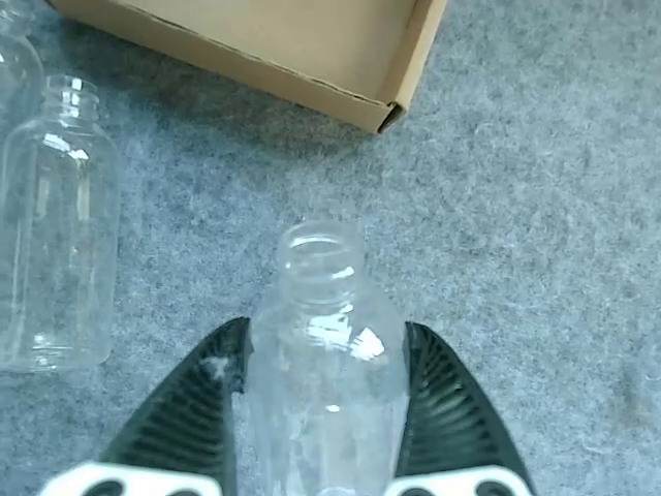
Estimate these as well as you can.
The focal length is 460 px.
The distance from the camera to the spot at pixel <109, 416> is 20.2 centimeters.
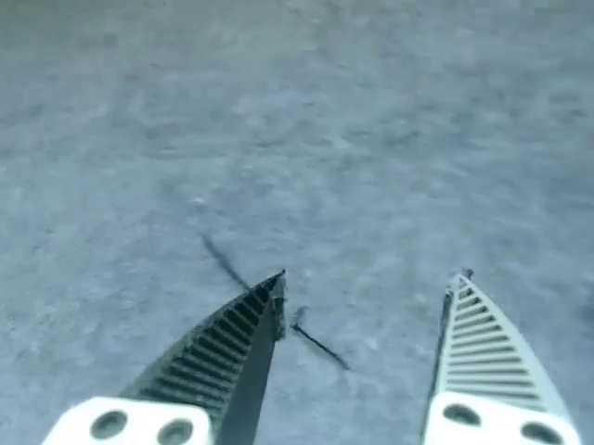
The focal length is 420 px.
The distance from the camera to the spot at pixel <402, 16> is 21.6 centimeters.
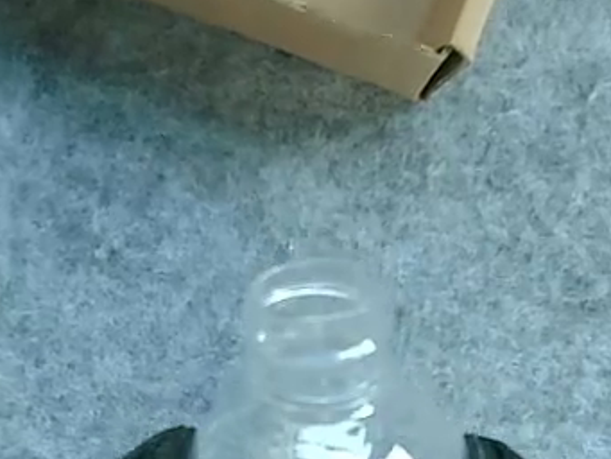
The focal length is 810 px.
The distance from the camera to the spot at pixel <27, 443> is 20.4 centimeters.
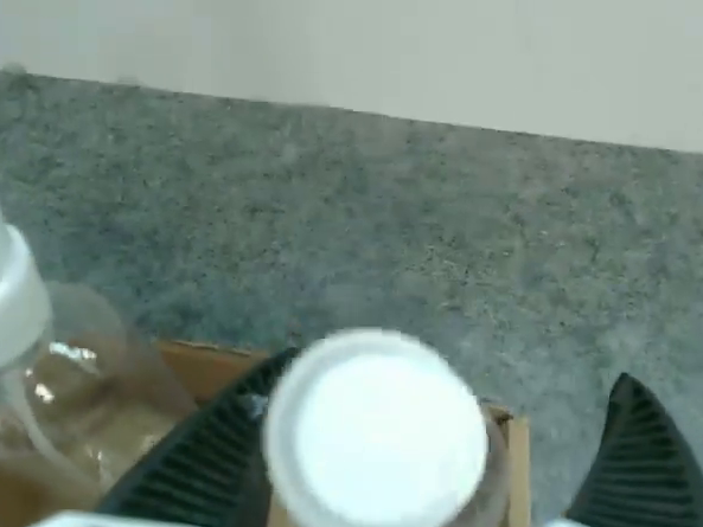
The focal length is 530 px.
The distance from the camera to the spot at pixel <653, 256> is 22.6 centimeters.
